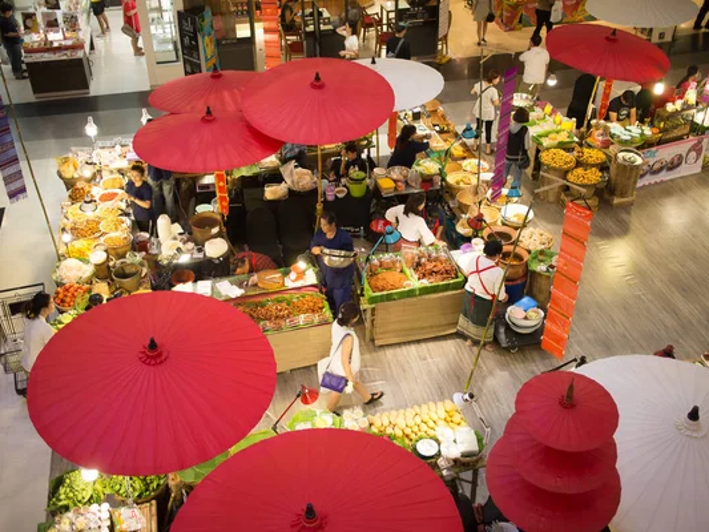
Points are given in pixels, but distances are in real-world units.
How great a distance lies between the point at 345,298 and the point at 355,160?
2.46m

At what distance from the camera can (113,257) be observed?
27.2ft

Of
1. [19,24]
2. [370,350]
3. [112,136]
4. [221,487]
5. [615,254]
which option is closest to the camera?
[221,487]

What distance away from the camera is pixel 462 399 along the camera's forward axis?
6.30 m

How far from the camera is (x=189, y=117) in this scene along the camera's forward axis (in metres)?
6.75

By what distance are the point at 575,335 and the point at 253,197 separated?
15.5ft

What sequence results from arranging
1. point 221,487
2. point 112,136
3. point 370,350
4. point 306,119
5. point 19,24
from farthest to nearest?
1. point 19,24
2. point 112,136
3. point 370,350
4. point 306,119
5. point 221,487

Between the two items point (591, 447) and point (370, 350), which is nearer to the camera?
point (591, 447)

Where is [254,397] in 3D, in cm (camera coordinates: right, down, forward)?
(-56, 74, 396)

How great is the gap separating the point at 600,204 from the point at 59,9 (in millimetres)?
10779

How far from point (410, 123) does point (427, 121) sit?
0.33 metres

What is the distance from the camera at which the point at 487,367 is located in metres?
7.76

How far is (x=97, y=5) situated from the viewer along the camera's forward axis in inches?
605

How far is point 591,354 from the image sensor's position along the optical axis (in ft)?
25.9

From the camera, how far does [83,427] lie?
3.62 meters

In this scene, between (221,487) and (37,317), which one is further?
(37,317)

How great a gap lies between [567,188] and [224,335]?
7.41 m

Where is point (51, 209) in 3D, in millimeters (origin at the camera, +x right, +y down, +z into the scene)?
(-4401, -820, 10144)

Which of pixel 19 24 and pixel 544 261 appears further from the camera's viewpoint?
pixel 19 24

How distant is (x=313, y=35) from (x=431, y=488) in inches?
493

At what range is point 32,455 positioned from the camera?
269 inches

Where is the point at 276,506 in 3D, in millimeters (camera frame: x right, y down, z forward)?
(-369, 1127, 3283)

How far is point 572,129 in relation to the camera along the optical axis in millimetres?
10722
